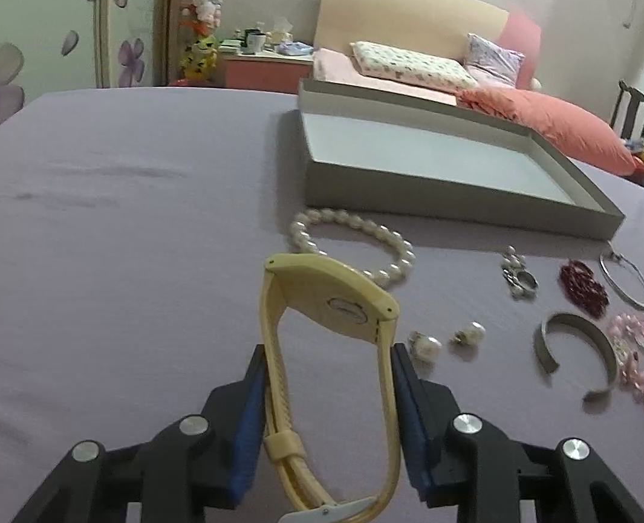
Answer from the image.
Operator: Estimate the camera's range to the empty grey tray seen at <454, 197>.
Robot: 25.4 cm.
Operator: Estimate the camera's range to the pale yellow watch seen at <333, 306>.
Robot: 11.6 cm.
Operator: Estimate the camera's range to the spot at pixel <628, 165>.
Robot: 112.1 cm.
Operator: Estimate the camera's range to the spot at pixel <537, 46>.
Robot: 186.6 cm.
